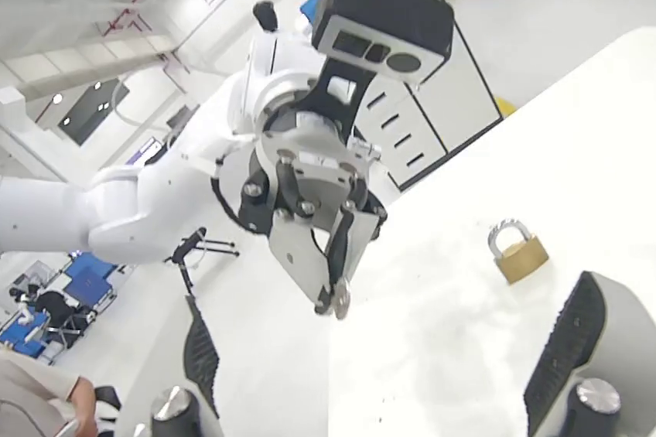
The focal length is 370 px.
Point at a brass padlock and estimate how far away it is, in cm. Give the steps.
Location: (518, 251)
Edge pixels: (494, 261), (535, 234)
Size in pixels = √((535 - 494)² + (261 - 234)²) = 49 px
Actual size ≈ 4.3 cm
Depth = focal length × actual size / size in pixels = 370 × 4.3 / 49 = 32.5 cm
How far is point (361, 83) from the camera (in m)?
0.241
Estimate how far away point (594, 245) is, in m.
0.315
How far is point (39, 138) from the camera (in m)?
3.982
